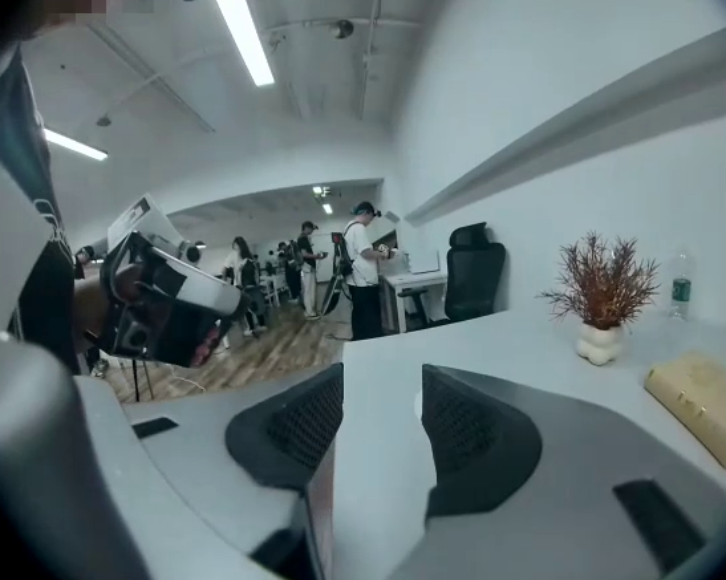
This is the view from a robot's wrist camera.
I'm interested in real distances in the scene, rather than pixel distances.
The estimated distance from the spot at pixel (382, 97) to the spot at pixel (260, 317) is 3.80m.
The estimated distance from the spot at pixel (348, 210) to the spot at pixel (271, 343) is 3.22m.
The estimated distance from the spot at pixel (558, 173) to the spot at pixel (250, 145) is 3.61m.
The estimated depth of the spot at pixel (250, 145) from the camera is 2.43m.
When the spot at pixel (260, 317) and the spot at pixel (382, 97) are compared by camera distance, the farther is the spot at pixel (260, 317).
